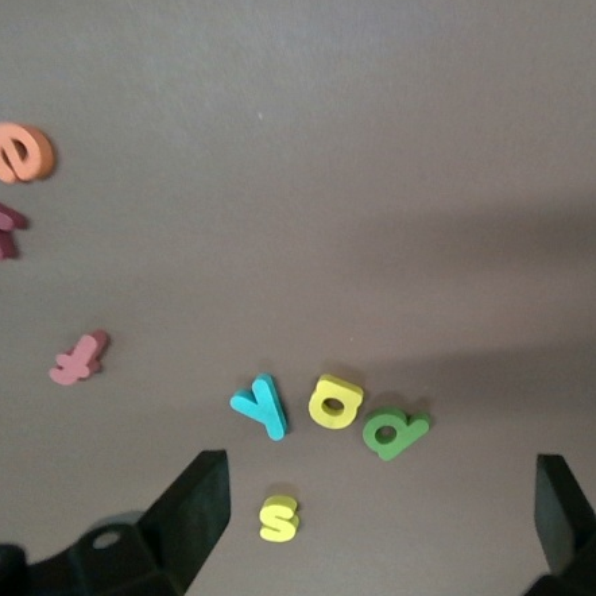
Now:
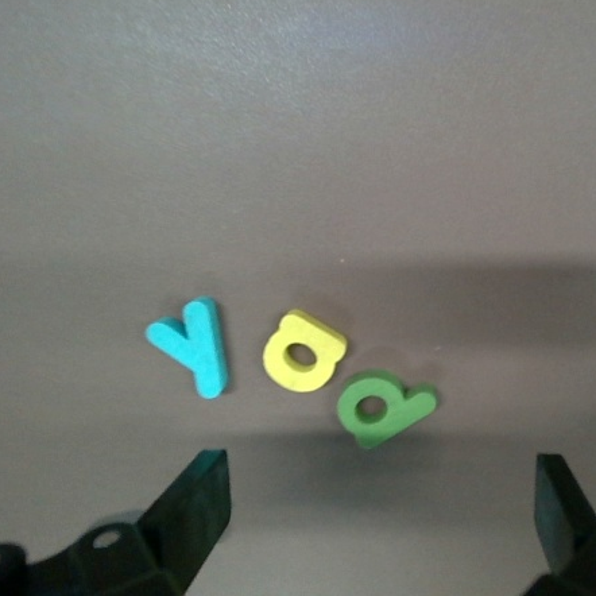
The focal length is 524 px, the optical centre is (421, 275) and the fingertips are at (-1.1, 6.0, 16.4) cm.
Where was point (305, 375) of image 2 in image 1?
[338, 417]
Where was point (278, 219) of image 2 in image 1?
[304, 317]
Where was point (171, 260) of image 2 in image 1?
[238, 353]
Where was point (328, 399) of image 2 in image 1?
[356, 431]
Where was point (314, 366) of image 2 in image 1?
[343, 411]
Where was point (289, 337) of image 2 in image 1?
[323, 395]
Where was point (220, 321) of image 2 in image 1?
[276, 389]
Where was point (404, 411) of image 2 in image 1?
[408, 433]
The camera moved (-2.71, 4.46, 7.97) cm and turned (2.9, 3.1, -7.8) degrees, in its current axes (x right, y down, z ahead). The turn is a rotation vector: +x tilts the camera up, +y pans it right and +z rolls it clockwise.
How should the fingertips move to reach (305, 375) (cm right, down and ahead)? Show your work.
Match in image 1: (338, 417)
Lens distortion: small
With the camera's turn undone = (338, 417) rotated by (-2.9, -3.1, 7.8) degrees = (286, 433)
Shift in y = 433 - 375 = 58 px
Pixels from centre = 433 - 275 = 158 px
Depth = (focal length · move down - pixels from centre · move ahead) / shift = (524 · 4.46 - 158 · 7.97) / 58 = (2337.04 - 1259.26) / 58 = 1077.78 / 58 = 18.6 cm
Right of the camera = (x - centre x) · depth / focal length = (305 - 421) · 18.6 / 524 = -4.1 cm
Down from the camera = (y - centre y) · depth / focal length = (375 - 275) · 18.6 / 524 = 3.5 cm
From the fingertips = (right, down, depth) - fingertips = (-4.1, 3.5, 18.6) - (-1.1, 6.0, 16.4) = (-3.0, -2.5, 2.2) cm
Between the fingers? no
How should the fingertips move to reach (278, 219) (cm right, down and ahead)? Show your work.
Match in image 1: (304, 317)
Lens distortion: small
With the camera's turn undone = (304, 317) rotated by (-2.9, -3.1, 7.8) degrees = (267, 326)
Shift in y = 326 - 219 = 107 px
Pixels from centre = 326 - 275 = 51 px
Depth = (focal length · move down - pixels from centre · move ahead) / shift = (524 · 4.46 - 51 · 7.97) / 107 = (2337.04 - 406.47) / 107 = 1930.57 / 107 = 18.0 cm
Right of the camera = (x - centre x) · depth / focal length = (278 - 421) · 18.0 / 524 = -4.9 cm
Down from the camera = (y - centre y) · depth / focal length = (219 - 275) · 18.0 / 524 = -1.9 cm
From the fingertips = (right, down, depth) - fingertips = (-4.9, -1.9, 18.0) - (-1.1, 6.0, 16.4) = (-3.8, -7.9, 1.6) cm
Between the fingers? no
